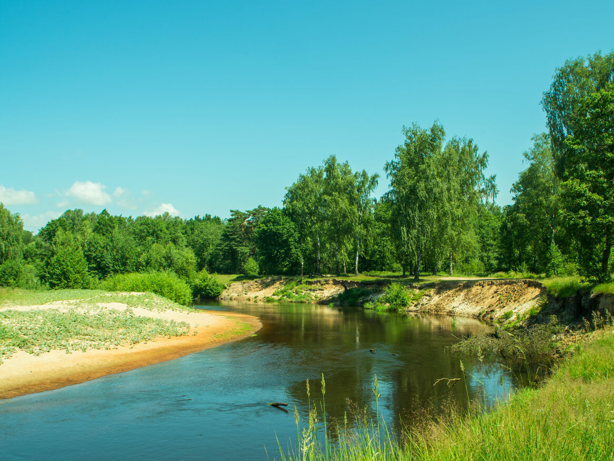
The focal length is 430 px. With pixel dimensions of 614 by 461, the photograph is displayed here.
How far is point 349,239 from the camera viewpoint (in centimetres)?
5871

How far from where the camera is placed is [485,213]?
66.7 m

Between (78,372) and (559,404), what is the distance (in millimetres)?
18570

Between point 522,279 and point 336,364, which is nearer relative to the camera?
point 336,364

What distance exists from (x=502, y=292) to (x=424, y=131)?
19.4 m

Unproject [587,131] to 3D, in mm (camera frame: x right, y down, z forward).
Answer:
(16991, -5988, 24503)

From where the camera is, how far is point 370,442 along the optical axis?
5.47m

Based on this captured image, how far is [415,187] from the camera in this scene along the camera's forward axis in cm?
4415

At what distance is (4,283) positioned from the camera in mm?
65058

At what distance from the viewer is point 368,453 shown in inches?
204

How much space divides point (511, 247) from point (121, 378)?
153 feet

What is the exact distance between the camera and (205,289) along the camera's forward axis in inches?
2774

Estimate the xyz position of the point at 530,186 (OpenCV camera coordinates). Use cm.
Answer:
(2336, -461, 4295)

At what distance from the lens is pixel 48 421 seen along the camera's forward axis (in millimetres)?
13258

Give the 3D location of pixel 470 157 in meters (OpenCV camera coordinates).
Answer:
(20.71, -9.17, 52.73)

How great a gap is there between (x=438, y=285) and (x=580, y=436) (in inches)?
1644

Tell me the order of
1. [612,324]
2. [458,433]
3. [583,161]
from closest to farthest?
[458,433] → [612,324] → [583,161]

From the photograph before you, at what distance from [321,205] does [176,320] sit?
3288 centimetres

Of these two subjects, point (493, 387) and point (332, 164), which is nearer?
point (493, 387)

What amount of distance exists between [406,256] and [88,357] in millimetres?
38753

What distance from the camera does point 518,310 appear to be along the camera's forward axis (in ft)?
107

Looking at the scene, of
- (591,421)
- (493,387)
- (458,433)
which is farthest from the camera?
(493,387)

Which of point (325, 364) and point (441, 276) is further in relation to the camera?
point (441, 276)
